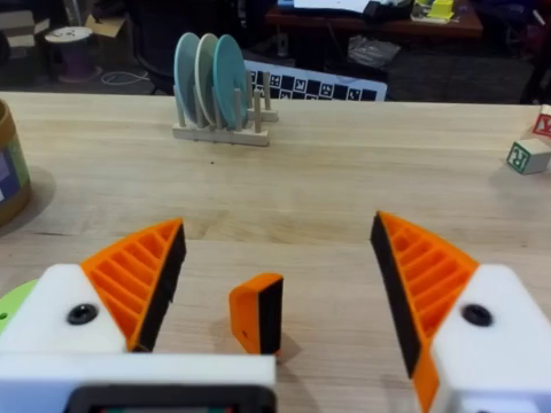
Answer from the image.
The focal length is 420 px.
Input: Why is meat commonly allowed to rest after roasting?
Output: Resting helps the meat retain its juices when it is carved.
Input: what is distance of the spot at 338,320 to the camera
Measure in millimeters. No need to be exact. Digits only.
Output: 338
Input: I'd like to know the distance between the spot at 482,226 and the worktop at 356,182. Measure in millimeters. No need to be exact. Digits only.
Output: 136
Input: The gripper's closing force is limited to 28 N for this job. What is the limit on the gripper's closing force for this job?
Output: 28 N
Input: Find how much deeper the spot at 340,115 is than the worktop at 356,182 in this image. Measure in millimeters. No need to be exact. Digits only.
Output: 126
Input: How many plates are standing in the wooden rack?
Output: There are three plates standing in the rack.
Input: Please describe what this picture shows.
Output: An open gripper with orange and black fingers is positioned over a light wooden table that holds a rack of plates, lettered blocks and a small orange and black object.
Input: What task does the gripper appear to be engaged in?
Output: Possibly reaching for a small orange and black object
